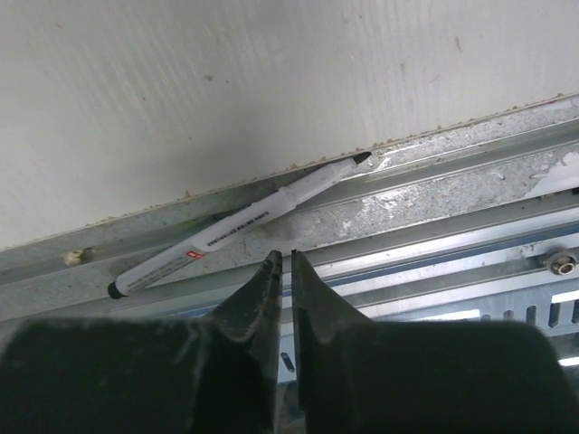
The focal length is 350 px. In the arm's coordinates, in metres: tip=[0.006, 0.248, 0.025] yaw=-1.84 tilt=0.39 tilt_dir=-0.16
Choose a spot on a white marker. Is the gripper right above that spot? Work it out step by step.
White marker: at (233, 226)
Spot straight below the gripper: (288, 245)
Offset right in the image: about -0.022 m
Offset up in the image: about 0.015 m
Image right, in the arm's axes = (cos(yaw), sin(yaw)) = (cos(-1.84), sin(-1.84)) = (-0.266, -0.964)
Image up, in the arm's axes = (-sin(yaw), cos(yaw)) = (0.964, -0.266)
Move = offset right * image right + offset up * image up = -0.022 * (-0.266, -0.964) + 0.015 * (0.964, -0.266) = (0.020, 0.017) m
Goal = tip + move = (0.006, 0.248) + (0.020, 0.017) = (0.026, 0.265) m
Distance to move = sqrt(0.020^2 + 0.017^2) = 0.026 m
Lined up (within 0.02 m)? 0.026 >= 0.02, so no
